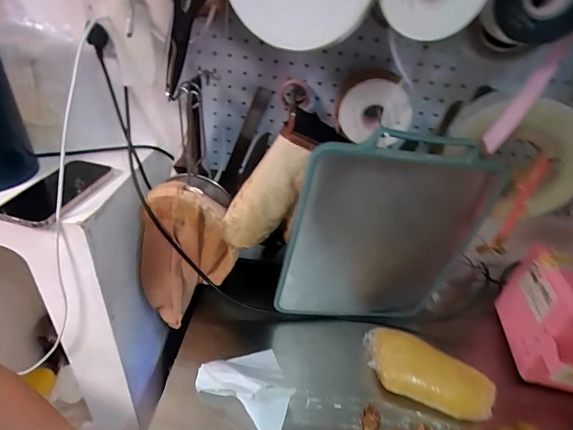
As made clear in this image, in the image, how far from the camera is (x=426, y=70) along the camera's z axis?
569mm

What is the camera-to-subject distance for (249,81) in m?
0.60

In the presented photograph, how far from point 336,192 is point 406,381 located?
1.072 feet

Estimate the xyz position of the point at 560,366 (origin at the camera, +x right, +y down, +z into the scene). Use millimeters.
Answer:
(407, 224, 538)

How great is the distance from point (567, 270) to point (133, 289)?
773 millimetres

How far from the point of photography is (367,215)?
0.52 metres

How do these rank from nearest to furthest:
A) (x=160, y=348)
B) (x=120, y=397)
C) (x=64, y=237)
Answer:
(x=64, y=237) → (x=120, y=397) → (x=160, y=348)

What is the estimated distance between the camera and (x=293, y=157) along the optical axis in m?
0.52

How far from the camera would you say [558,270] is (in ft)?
1.92

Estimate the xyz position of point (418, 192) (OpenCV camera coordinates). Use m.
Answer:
(0.181, -0.031, 0.497)

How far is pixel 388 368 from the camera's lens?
1.938 ft

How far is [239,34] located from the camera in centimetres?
55.4

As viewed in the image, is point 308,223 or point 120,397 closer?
point 308,223

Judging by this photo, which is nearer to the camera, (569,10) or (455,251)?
(569,10)

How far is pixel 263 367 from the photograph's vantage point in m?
0.59

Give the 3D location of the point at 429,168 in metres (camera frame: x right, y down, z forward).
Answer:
(0.190, -0.062, 0.481)

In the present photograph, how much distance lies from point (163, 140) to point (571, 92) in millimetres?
704

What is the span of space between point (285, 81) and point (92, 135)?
1.176ft

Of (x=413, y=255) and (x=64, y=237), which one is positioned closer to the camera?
(x=64, y=237)

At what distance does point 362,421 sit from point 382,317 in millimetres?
219

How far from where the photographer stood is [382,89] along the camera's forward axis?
0.51 m

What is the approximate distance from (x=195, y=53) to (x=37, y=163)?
12.86 inches

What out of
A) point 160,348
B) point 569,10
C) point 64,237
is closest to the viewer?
point 569,10
